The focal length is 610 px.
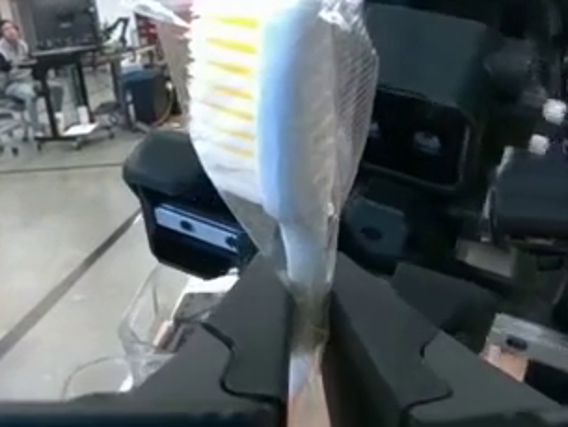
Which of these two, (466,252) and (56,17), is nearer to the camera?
(466,252)

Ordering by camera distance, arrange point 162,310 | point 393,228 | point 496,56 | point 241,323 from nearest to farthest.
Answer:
point 241,323
point 496,56
point 393,228
point 162,310

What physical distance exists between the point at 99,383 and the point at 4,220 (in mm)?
2295

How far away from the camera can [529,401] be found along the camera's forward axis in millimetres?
63

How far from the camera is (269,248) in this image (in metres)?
0.094

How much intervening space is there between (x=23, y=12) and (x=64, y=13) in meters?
0.371

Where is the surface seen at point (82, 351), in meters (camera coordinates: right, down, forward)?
(-0.821, 0.560, 2.433)

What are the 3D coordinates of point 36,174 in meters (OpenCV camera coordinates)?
(-2.145, -0.337, 5.080)

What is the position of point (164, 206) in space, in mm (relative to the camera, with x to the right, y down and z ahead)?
(-44, -3, 220)

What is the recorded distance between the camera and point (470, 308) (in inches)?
7.04

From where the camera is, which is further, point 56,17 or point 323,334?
point 56,17

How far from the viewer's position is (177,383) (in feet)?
0.206

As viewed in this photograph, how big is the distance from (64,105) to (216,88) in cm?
630.8

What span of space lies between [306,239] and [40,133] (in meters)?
6.233

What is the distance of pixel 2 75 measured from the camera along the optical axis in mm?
5458

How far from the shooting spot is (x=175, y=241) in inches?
9.18

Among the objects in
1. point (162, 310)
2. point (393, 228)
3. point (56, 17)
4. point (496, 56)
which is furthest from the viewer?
point (56, 17)

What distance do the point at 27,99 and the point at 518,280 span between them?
6.149 metres

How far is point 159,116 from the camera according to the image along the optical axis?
613.2 cm

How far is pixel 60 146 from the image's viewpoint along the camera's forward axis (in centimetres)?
589.5

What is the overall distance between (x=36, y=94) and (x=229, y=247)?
20.154 ft

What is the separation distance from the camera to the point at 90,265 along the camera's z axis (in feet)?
10.695

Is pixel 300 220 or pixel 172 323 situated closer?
pixel 300 220
